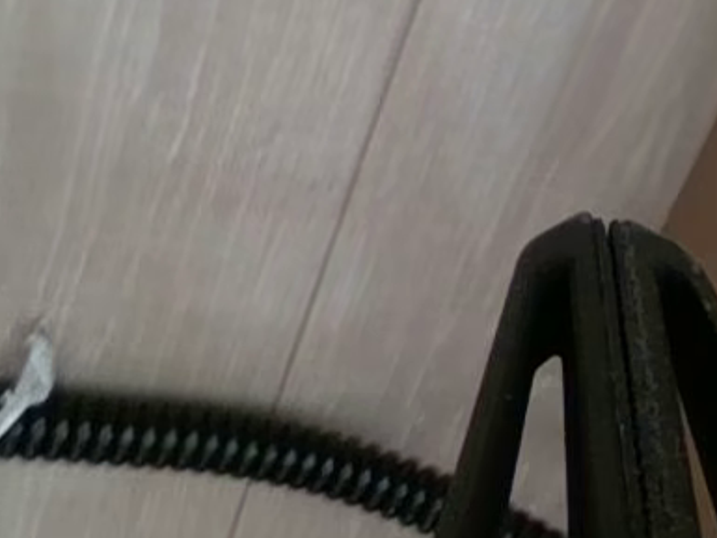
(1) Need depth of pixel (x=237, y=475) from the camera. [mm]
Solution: 374mm
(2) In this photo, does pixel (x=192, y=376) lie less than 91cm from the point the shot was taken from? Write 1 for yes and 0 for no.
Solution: 1
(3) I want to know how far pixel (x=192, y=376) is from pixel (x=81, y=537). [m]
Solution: 0.075m
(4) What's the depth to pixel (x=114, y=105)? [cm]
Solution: 32.1cm
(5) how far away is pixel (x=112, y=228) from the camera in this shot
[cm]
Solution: 34.2cm
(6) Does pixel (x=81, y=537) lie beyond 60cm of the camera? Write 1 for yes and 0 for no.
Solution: 0
